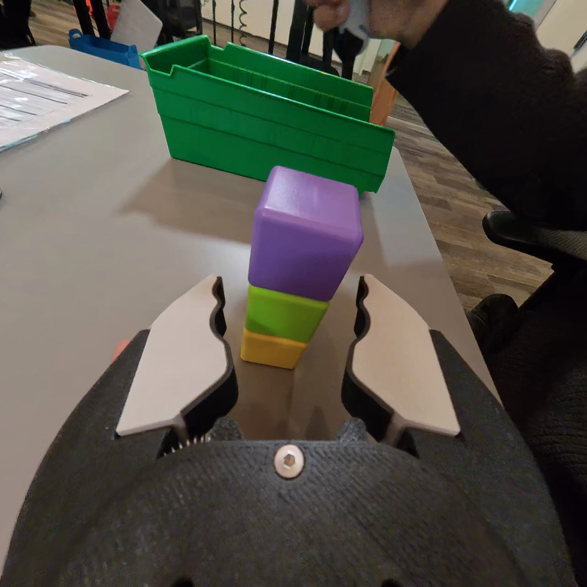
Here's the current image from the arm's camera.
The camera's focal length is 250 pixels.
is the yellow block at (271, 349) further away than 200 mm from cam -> No
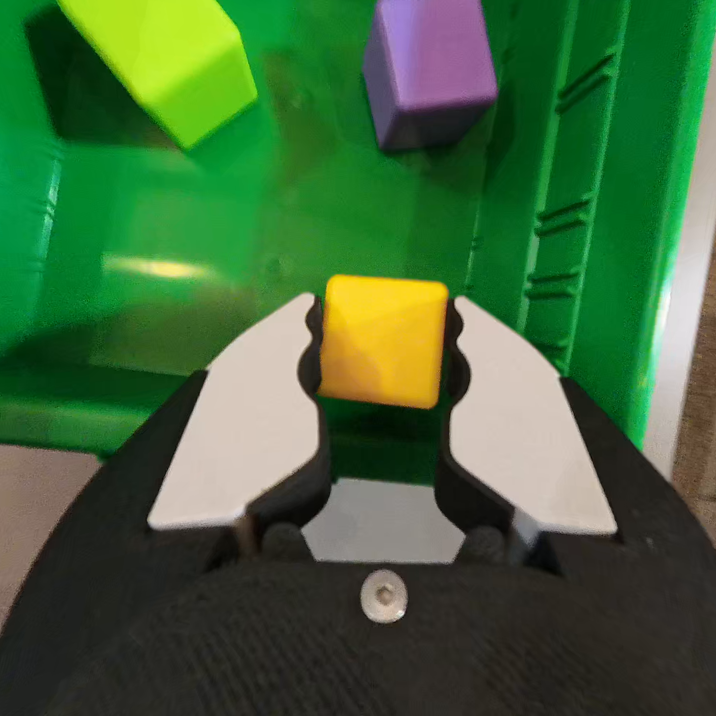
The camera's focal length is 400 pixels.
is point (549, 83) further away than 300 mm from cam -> No
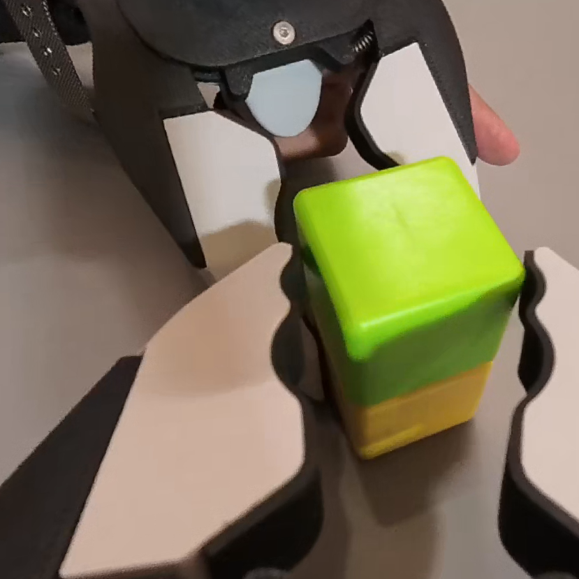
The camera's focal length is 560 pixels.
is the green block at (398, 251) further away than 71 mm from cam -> Yes
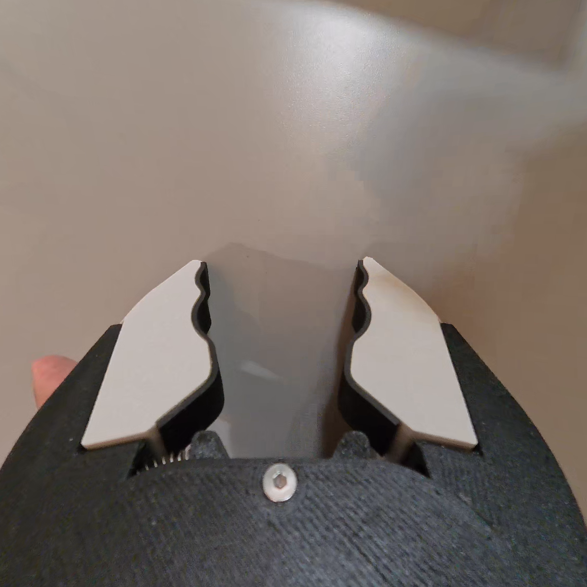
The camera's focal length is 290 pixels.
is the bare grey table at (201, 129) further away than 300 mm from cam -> No
